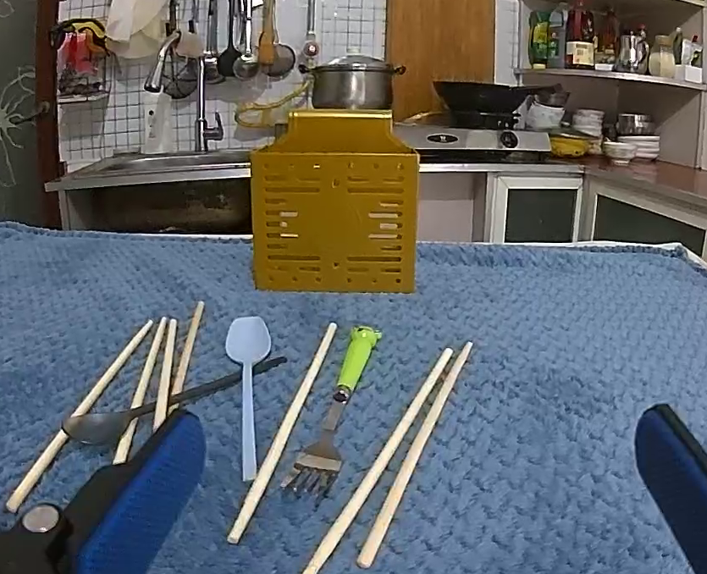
Input: Guess how far the bench located at (586, 311) is from the lens. I need it in metres. A rough figure will do.
Output: Around 0.44 meters.
Input: What's the straight distance from the bench located at (586, 311) over to pixel (519, 509) (metres)? A rough figure will do.
Output: Estimated: 0.27 meters.
Input: How far does the camera sit from pixel (488, 156) (metres)? A rough figure will do.
Output: Estimated at 1.43 meters.
Input: How far would I have to move to get from pixel (488, 156) to pixel (684, 47) in a straight line (metres)? A rough figure will do.
Output: It comes to 0.91 meters.
Input: From the camera, how far is pixel (519, 509) (metres)? A rough figure will do.
Output: It's 0.23 meters away.
Input: Check which of pixel (365, 138) and pixel (419, 66) is farther from the camera.
Output: Farther: pixel (419, 66)
Input: Compare pixel (583, 300) with pixel (326, 516): which one is closer to the camera?
Output: Pixel (326, 516) is closer.
Input: Tell me the distance between the camera and pixel (684, 47). I need it in metres. A rough figure will do.
Output: That's 1.44 meters.
